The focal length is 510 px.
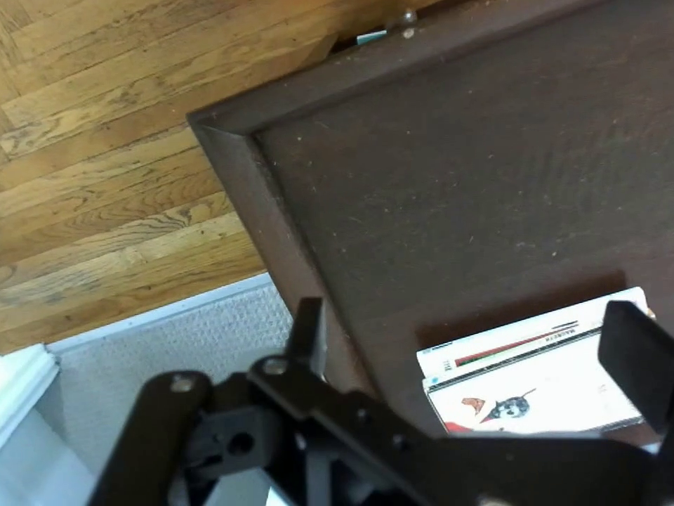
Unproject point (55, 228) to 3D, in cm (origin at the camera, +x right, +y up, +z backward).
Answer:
(-66.3, 5.7, -125.7)

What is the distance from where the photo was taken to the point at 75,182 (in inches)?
46.80

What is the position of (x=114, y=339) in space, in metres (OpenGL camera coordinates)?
(-0.583, -0.227, -1.390)

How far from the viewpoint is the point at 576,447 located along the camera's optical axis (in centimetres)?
9.1

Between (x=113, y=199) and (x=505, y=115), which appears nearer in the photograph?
(x=505, y=115)

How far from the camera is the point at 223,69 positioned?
3.363 feet

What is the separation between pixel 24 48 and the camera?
3.442ft

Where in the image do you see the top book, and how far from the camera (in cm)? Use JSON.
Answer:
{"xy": [570, 386], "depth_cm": 42.9}

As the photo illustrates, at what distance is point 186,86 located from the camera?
1.051 m

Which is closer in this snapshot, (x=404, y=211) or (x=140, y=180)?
(x=404, y=211)

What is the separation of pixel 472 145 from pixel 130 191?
98.2cm

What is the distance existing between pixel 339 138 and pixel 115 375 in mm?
1288

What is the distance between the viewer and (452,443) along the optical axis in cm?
8.4

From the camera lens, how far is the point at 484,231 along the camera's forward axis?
0.414 metres

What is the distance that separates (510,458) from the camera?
0.088m

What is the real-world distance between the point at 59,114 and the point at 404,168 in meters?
0.982

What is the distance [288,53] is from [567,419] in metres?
0.819

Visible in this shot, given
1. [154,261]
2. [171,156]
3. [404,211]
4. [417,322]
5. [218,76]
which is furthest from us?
[154,261]
